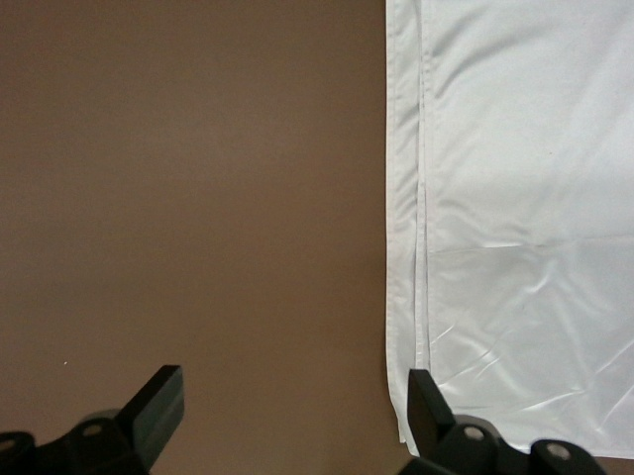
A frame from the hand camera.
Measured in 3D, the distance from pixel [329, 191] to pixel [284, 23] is 223 mm.
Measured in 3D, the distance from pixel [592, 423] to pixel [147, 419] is 684 mm.
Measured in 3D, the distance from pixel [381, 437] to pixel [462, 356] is 185 mm.
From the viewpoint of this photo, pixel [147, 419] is 121 mm away.
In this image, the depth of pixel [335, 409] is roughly 602 mm.
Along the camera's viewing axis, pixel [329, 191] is 532 mm out.
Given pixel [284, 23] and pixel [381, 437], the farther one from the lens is pixel [381, 437].
